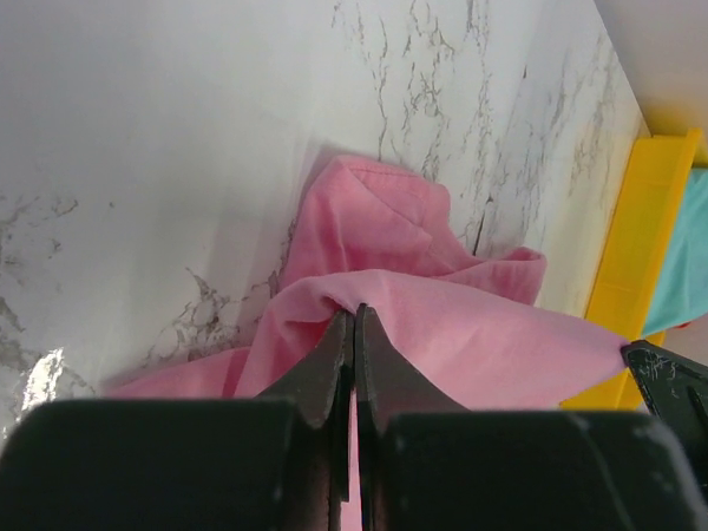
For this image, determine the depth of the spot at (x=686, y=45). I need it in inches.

15.2

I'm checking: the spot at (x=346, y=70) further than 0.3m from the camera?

no

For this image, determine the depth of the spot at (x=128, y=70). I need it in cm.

12.9

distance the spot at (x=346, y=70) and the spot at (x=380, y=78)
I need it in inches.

0.9

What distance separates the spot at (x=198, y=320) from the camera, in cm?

16.7

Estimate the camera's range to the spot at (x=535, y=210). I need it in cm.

36.4

